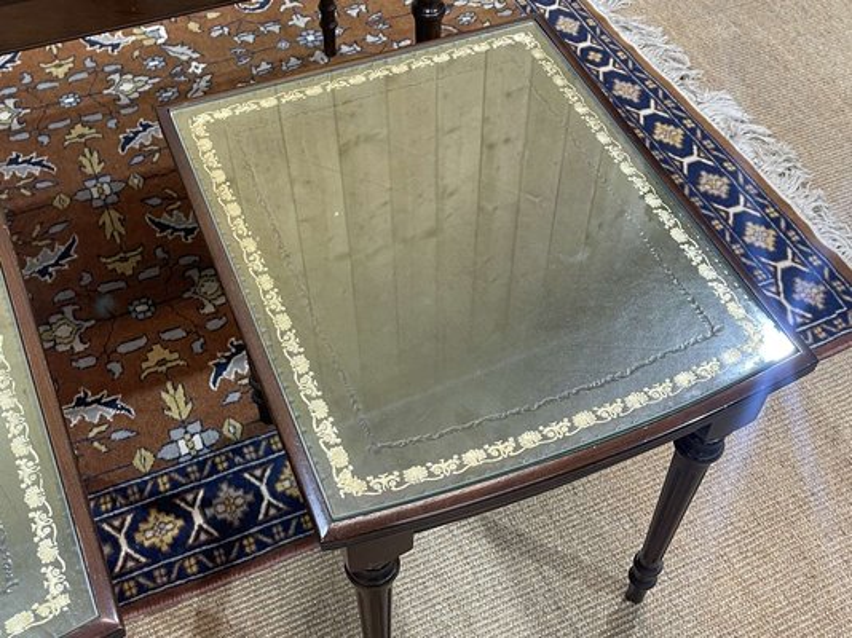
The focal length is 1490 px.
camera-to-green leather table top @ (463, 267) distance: 1.178 m.
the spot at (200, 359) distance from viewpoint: 1.509 m.
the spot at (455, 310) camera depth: 1.148 m.
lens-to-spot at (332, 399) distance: 1.087 m.
